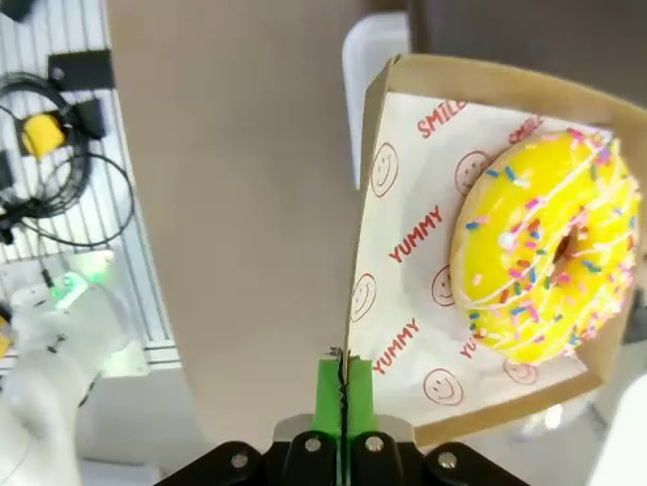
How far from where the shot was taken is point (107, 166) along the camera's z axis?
2.115ft

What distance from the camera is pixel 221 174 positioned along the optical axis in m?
0.515

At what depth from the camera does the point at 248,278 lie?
56.3cm

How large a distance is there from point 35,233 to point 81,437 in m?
1.562

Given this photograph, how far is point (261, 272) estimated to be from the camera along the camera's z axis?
56.1 cm

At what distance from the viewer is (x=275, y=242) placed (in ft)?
1.799

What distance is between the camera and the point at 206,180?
51.7 centimetres

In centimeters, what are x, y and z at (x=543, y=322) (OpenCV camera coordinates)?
(7.9, 2.8, 15.6)

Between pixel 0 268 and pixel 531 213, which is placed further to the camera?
pixel 0 268

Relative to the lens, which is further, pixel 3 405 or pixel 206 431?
pixel 206 431

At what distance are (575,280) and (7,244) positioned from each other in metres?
0.759

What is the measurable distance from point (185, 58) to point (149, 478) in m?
1.895

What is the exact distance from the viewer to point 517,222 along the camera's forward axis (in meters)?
0.140

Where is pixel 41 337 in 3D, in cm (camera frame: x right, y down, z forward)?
(-39.3, 12.9, 56.8)

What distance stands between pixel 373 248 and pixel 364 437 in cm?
6.3

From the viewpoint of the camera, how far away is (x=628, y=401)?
70.6cm

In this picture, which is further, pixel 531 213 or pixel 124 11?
pixel 124 11

